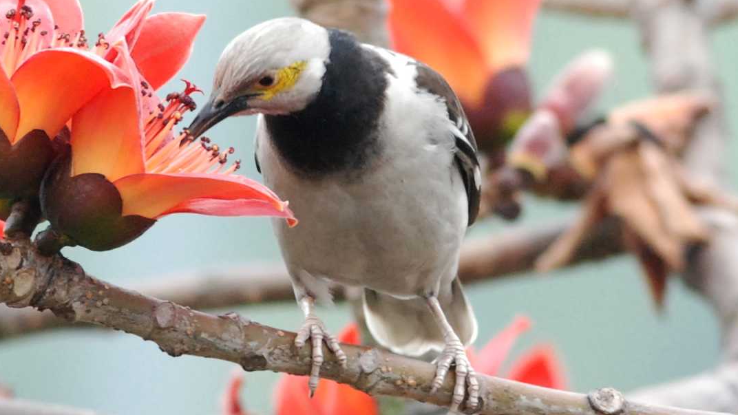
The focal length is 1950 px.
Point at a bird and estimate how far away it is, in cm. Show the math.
Position in the image: (363, 184)
Edges: (281, 18), (472, 411)
Size in pixels = sqrt((472 - 281)^2 + (411 - 18)^2) = 437 px
Physical size ≈ 19.4 cm
Depth = focal length * physical size / size in pixels = 1950 * 19.4 / 437 = 86.6 cm
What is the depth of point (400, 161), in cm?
86.2
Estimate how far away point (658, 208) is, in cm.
111.4
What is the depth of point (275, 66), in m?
0.791
